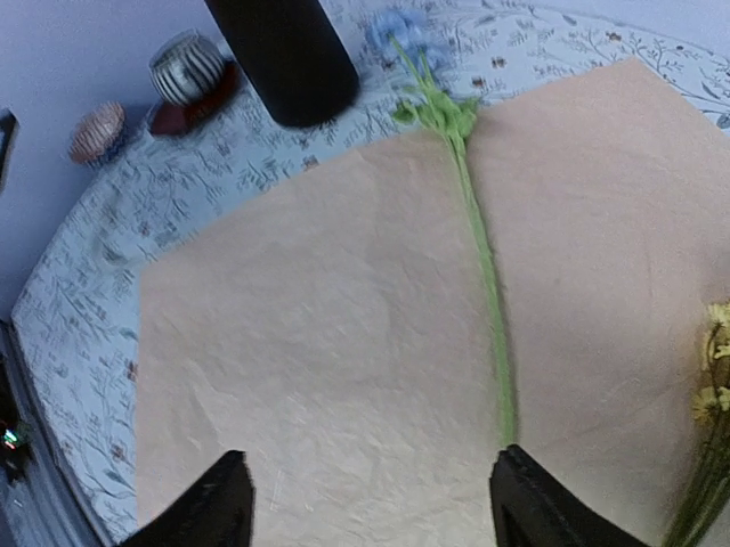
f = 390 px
1. distance from camera to point (368, 234) (cm)?
Roughly 27.6 centimetres
2. Estimate the distance from the camera to point (197, 448). Answer in cm.
Roughly 24.1 centimetres
3. Not the pixel distance, the real one: how far is point (56, 409) from point (368, 234) (cm)?
Roughly 38.7 centimetres
4. Give me the depth of point (372, 111). Answer in cm.
Roughly 34.8 centimetres
